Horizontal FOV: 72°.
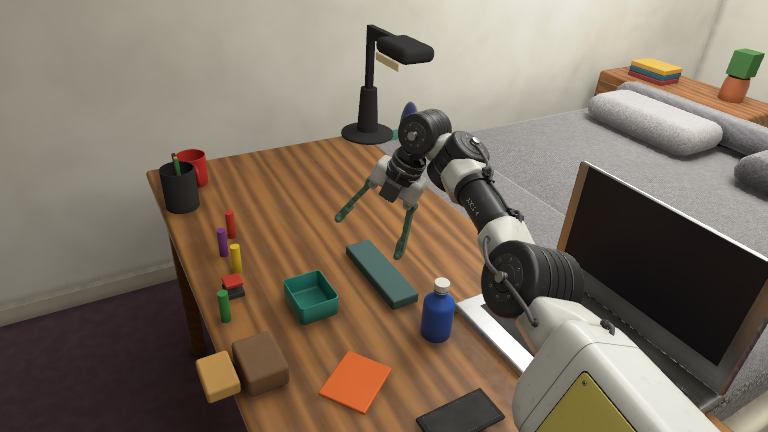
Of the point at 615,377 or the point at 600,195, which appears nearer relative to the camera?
the point at 615,377

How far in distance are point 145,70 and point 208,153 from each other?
16.46 inches

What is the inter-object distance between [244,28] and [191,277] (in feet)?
3.930

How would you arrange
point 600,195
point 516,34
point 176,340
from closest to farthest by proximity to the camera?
1. point 600,195
2. point 176,340
3. point 516,34

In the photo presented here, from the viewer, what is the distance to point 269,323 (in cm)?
113.1

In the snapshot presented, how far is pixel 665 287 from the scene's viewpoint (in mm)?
1043

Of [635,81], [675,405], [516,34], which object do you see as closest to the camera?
[675,405]

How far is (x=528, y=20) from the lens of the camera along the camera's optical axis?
9.056 feet

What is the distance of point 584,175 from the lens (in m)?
1.159

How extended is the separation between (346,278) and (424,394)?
0.374 metres

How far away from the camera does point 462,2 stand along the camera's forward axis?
8.204 feet

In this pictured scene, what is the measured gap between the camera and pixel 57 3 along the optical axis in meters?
1.719

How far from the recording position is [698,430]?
0.490 meters

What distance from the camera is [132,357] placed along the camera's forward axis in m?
2.024

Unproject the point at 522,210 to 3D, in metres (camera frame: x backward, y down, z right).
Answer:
(-1.897, -0.020, 0.500)

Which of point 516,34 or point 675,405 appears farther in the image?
point 516,34

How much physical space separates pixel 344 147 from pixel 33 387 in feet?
4.625

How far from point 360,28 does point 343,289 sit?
1.457m

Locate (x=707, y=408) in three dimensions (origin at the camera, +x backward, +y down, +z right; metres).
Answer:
(-0.980, 0.359, 0.604)

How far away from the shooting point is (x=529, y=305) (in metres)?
0.643

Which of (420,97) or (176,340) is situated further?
(420,97)

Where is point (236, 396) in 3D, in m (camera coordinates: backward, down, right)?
(-0.976, 0.335, -0.274)

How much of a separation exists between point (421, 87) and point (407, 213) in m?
1.762
